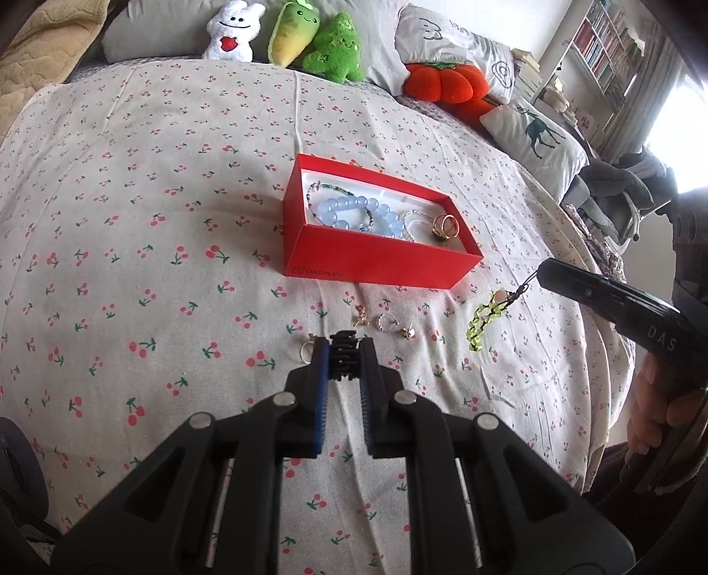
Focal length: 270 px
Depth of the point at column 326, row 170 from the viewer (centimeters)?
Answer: 23
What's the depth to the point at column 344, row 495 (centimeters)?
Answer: 12
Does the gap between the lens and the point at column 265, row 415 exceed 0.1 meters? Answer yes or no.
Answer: No
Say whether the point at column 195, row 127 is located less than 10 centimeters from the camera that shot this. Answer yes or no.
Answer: No
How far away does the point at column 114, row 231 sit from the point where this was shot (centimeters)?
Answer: 16
